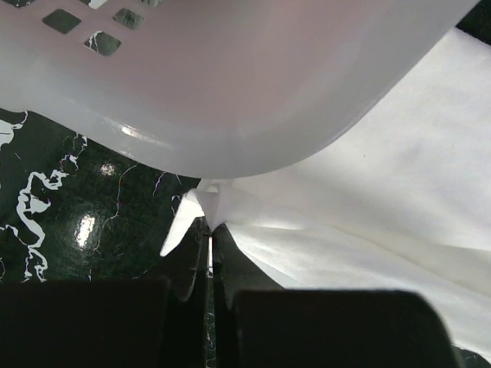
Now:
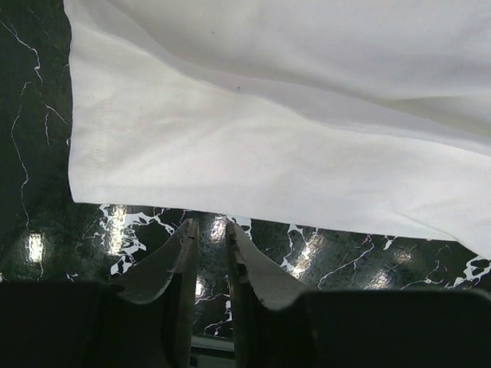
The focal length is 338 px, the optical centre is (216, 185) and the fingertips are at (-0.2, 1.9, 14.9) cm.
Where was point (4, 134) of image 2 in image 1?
[113, 175]
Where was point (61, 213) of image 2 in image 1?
[134, 249]
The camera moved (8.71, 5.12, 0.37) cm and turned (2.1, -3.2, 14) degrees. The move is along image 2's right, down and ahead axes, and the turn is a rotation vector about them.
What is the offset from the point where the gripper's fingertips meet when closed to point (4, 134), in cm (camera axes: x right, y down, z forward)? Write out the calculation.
Same point in image 1: (113, 175)
Lens distortion: small
With the camera's turn undone = (113, 175) rotated by (-2.1, 3.2, -14) degrees = (135, 210)
Parallax in x = 135 - 4 = 131 px
Pixels from centre = 135 - 216 = -81 px
Depth = (focal length × move right - pixels from centre × move ahead) / parallax = (338 × 8.71 - (-81) × 0.37) / 131 = (2943.98 - (-29.97)) / 131 = 2973.95 / 131 = 22.7 cm
Right of the camera ≈ -14.4 cm
Down from the camera ≈ -3.5 cm
From the fingertips = (right, down, depth) - fingertips = (-14.4, -3.5, 22.7) - (-0.2, 1.9, 14.9) = (-14.2, -5.4, 7.8) cm
Between the fingers? no
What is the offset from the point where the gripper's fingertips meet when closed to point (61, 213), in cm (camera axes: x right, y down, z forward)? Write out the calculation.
Same point in image 1: (134, 249)
Lens distortion: small
With the camera's turn undone = (134, 249) rotated by (-2.1, 3.2, -14) degrees = (172, 277)
Parallax in x = 172 - 61 = 111 px
Pixels from centre = 172 - 216 = -44 px
Depth = (focal length × move right - pixels from centre × move ahead) / parallax = (338 × 8.71 - (-44) × 0.37) / 111 = (2943.98 - (-16.28)) / 111 = 2960.26 / 111 = 26.7 cm
Right of the camera = (x - centre x) × depth / focal length = (61 - 216) × 26.7 / 338 = -12.2 cm
Down from the camera = (y - centre y) × depth / focal length = (213 - 185) × 26.7 / 338 = 2.2 cm
From the fingertips = (right, down, depth) - fingertips = (-12.2, 2.2, 26.7) - (-0.2, 1.9, 14.9) = (-12.0, 0.3, 11.8) cm
Between the fingers? no
